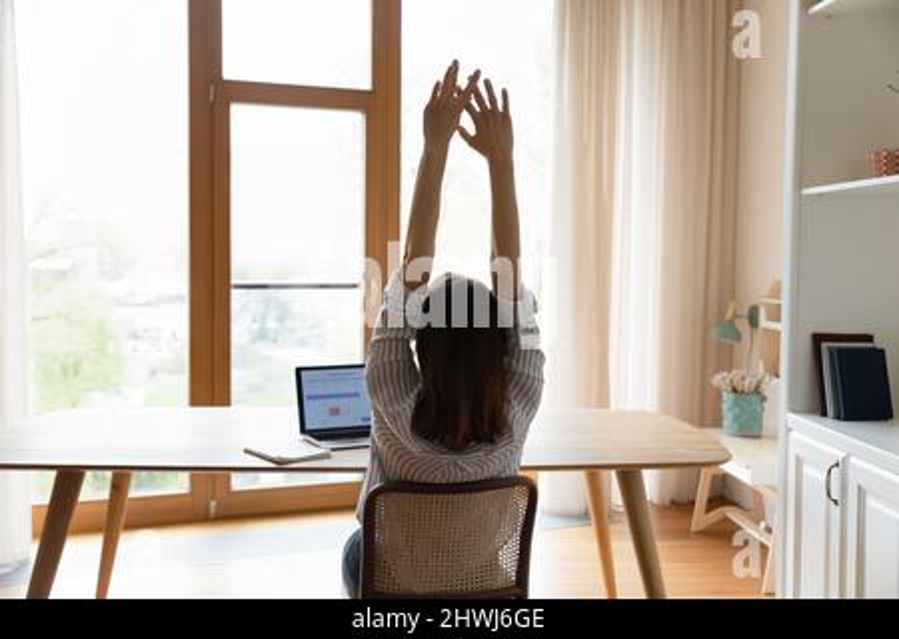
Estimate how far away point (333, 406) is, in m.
2.42
